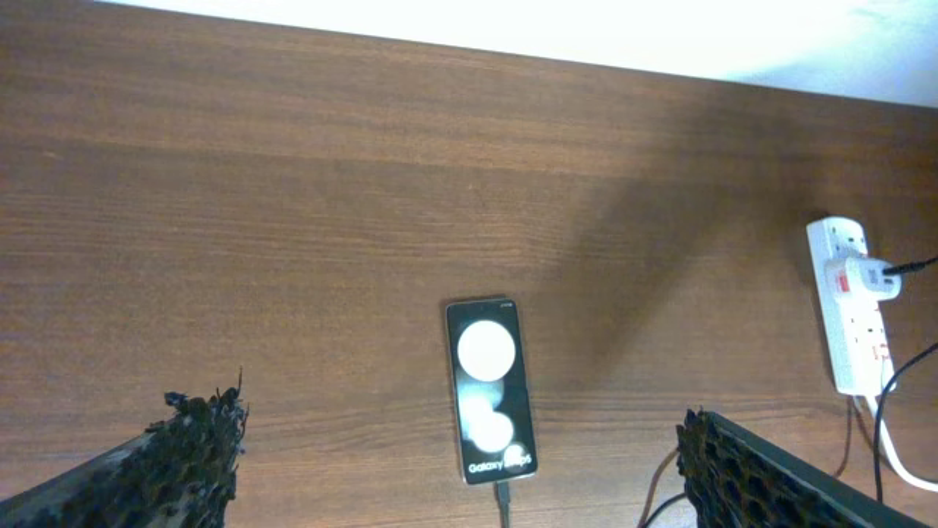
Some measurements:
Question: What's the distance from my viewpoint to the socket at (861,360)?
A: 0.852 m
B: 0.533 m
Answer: B

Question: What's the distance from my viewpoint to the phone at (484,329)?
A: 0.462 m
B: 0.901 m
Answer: A

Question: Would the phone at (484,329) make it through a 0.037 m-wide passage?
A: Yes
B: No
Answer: B

